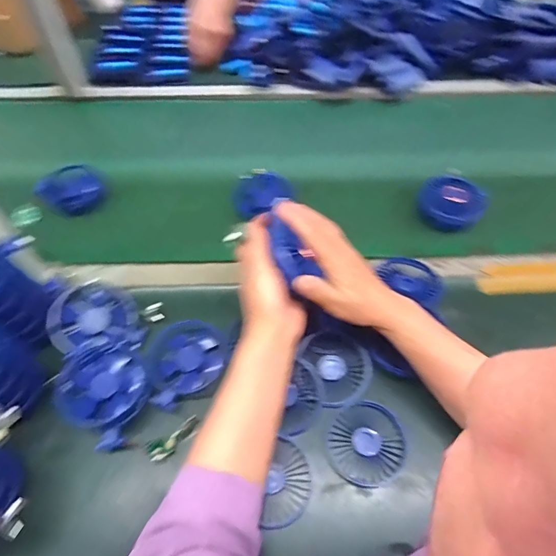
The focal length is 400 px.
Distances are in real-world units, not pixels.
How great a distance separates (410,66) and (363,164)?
25.8 cm

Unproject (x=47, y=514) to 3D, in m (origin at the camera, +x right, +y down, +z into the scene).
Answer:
(-0.240, 0.246, 0.415)

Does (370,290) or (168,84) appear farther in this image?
(168,84)

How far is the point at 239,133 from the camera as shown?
73.7 centimetres

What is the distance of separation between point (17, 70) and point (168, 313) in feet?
2.386

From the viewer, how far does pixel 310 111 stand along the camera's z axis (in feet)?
2.498

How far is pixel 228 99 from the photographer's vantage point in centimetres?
78.4

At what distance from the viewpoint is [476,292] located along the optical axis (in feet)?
1.726

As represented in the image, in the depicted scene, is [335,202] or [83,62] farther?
[83,62]

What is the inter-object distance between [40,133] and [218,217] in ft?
1.305

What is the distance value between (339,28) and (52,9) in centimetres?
54.5

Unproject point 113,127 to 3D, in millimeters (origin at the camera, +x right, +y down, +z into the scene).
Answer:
(-302, -276, 740)

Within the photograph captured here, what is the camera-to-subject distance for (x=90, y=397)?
0.425 metres

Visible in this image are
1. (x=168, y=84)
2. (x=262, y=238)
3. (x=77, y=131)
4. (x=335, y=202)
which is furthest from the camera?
(x=168, y=84)

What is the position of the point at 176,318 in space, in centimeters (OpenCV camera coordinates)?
(-13.0, 5.1, 51.0)

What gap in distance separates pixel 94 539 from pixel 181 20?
0.950 metres

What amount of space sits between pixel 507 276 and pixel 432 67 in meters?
0.488

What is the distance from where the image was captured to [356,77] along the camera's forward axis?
76.4 centimetres

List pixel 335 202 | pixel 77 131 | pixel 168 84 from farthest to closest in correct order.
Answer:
pixel 168 84
pixel 77 131
pixel 335 202

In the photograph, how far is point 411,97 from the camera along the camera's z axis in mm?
781

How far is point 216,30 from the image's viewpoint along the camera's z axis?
31.09 inches

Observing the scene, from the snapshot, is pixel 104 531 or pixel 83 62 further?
pixel 83 62

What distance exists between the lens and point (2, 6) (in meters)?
0.798
